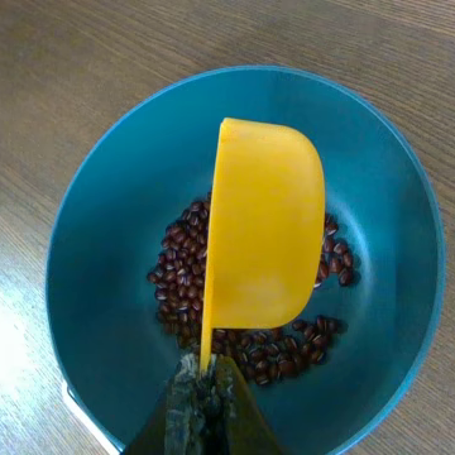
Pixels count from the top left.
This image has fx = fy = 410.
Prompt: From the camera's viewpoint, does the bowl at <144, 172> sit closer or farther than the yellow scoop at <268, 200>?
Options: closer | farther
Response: farther

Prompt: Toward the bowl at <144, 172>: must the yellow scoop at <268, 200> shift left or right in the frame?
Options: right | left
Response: left

